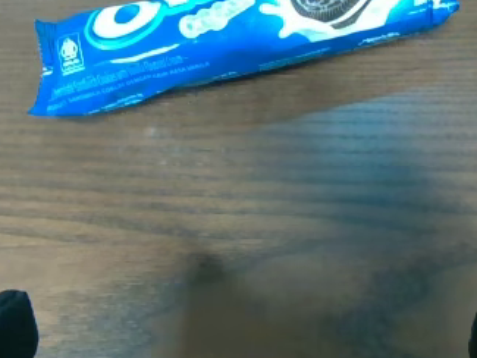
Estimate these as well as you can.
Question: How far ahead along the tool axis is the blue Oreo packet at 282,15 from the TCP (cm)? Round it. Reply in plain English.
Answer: About 13 centimetres along the axis.

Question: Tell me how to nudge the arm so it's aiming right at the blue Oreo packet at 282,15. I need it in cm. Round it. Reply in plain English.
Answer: 1 centimetre to the right and 4 centimetres up to line up with the blue Oreo packet at 282,15.

